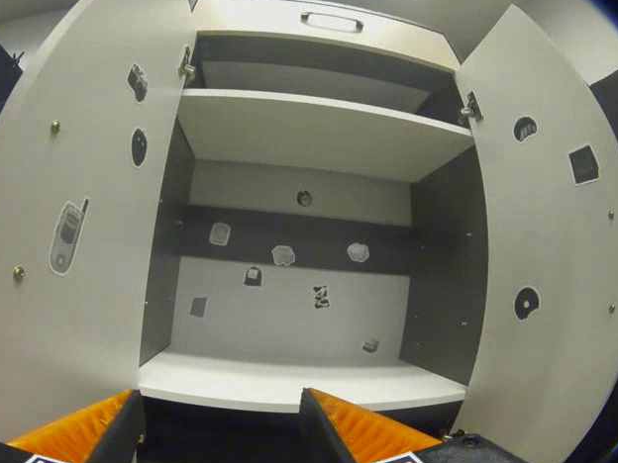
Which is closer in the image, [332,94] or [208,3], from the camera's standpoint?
[208,3]

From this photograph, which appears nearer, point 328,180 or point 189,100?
point 189,100

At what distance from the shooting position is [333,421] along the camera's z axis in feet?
0.362

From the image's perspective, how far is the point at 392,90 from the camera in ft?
1.985

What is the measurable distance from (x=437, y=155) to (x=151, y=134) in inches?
19.65

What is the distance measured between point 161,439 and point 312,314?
16.68 inches

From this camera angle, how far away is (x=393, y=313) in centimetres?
67.6

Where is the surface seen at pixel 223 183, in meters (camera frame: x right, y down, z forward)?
(-0.177, -0.117, 0.641)

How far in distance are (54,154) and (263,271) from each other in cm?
51.7

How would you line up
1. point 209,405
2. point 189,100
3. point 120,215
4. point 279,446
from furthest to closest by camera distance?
point 279,446, point 189,100, point 209,405, point 120,215

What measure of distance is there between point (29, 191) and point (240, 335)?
0.558 meters

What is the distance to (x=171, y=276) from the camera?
0.537m

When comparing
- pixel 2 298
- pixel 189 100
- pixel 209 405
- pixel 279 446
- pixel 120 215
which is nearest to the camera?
pixel 2 298

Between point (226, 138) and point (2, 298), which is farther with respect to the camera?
point (226, 138)

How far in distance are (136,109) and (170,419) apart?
66.6 centimetres

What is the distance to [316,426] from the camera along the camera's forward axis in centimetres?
11.5

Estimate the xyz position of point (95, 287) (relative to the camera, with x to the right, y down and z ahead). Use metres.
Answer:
(-0.167, 0.051, 0.205)

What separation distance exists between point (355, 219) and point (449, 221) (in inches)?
8.18

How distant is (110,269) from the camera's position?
0.762 feet

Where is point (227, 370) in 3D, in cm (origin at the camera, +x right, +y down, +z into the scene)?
(-12.2, 25.9, 45.8)

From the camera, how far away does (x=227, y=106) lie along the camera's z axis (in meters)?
0.441

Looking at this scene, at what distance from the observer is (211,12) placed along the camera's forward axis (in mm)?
442

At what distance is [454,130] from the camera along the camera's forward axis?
47.5cm
